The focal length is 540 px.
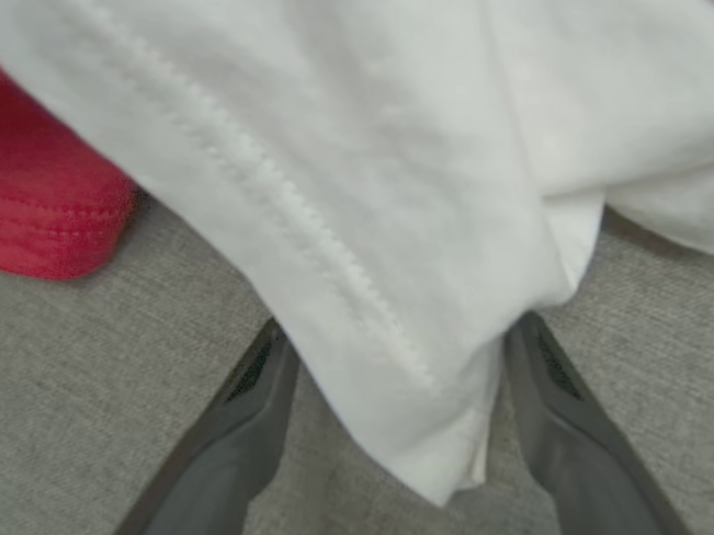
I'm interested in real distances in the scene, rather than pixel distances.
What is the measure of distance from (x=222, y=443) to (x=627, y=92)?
0.247ft

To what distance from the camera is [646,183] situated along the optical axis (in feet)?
0.269

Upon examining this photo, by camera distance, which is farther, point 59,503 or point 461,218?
point 59,503

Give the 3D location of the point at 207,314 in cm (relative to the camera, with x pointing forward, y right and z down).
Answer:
(11.8, -3.2, 1.0)

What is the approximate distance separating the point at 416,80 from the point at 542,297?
0.115 ft

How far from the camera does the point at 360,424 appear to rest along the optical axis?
8.0 cm

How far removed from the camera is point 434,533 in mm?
101

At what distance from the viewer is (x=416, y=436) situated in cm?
8.1

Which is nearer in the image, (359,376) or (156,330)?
(359,376)

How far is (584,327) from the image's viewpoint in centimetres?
10.4

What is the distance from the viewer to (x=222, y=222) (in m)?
0.076

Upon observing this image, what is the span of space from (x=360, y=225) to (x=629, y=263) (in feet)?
0.212

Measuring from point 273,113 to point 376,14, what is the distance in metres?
0.018

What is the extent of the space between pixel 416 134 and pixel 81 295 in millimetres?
93

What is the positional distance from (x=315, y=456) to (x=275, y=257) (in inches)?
1.94

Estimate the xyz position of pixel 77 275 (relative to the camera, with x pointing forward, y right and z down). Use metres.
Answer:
(0.122, -0.061, 0.002)

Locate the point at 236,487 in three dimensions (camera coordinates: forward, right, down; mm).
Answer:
(81, -17, 31)

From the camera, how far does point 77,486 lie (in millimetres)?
113

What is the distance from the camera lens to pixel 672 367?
101mm

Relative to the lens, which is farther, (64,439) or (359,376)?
(64,439)

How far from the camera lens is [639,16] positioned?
0.212 ft
